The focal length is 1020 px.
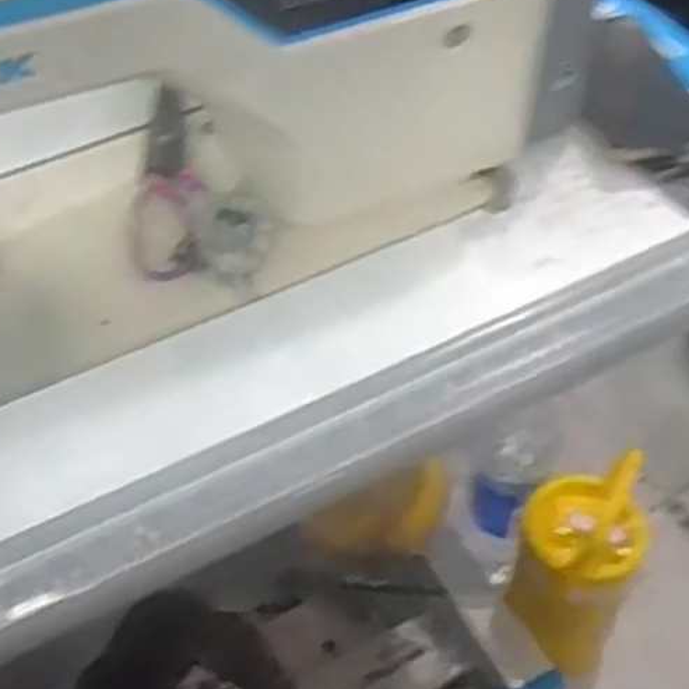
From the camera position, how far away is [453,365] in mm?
552

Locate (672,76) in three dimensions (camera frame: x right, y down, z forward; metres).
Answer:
(0.211, -0.173, 0.659)

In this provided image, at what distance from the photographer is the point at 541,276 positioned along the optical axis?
1.921 ft

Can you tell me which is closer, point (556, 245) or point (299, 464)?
point (299, 464)

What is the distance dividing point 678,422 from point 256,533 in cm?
100.5

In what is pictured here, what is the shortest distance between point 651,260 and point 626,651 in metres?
0.747

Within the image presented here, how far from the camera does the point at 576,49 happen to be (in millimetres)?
603

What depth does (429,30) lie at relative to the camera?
52.2 centimetres

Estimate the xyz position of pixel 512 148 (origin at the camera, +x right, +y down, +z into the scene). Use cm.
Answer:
(10.4, -12.1, 63.0)

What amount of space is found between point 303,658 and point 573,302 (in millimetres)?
699

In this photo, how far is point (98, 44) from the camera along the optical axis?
0.443 meters

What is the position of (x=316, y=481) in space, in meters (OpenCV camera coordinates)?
(-0.015, 0.069, 0.523)

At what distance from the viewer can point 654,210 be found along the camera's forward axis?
61.1 cm

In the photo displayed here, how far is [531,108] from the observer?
24.05 inches

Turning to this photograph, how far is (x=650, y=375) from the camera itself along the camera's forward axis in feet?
4.630

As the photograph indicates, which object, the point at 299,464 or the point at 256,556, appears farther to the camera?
the point at 256,556

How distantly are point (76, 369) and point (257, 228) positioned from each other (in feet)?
0.436

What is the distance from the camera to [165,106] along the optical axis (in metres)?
0.661

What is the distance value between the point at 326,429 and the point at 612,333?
0.586 feet

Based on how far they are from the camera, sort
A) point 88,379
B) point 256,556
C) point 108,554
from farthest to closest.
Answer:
point 256,556 > point 88,379 > point 108,554

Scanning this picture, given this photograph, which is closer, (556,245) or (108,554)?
(108,554)

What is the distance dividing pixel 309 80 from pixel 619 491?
58.5 centimetres

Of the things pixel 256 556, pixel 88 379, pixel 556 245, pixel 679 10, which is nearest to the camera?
pixel 88 379
